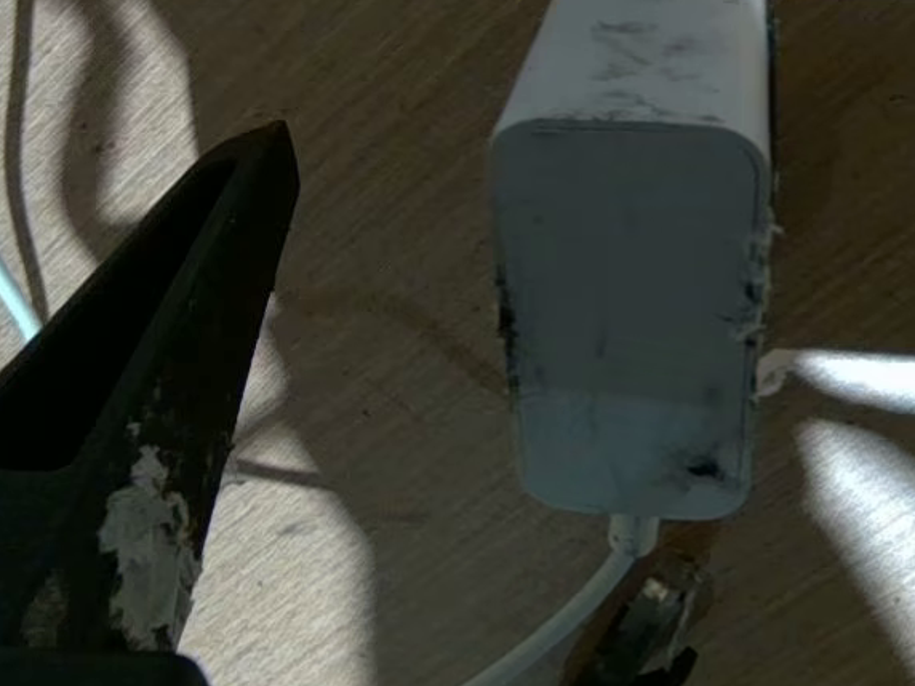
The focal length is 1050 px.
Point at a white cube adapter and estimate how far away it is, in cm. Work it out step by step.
Position in the image: (632, 261)
Opposite edges: (491, 242), (771, 242)
Size in the image = 771 - 491 = 280 px
Physical size: about 2.7 cm
Depth = focal length * physical size / size in the image = 1050 * 2.7 / 280 = 10.1 cm
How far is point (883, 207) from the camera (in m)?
0.152
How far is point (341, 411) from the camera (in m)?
0.171
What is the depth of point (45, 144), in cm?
16.6
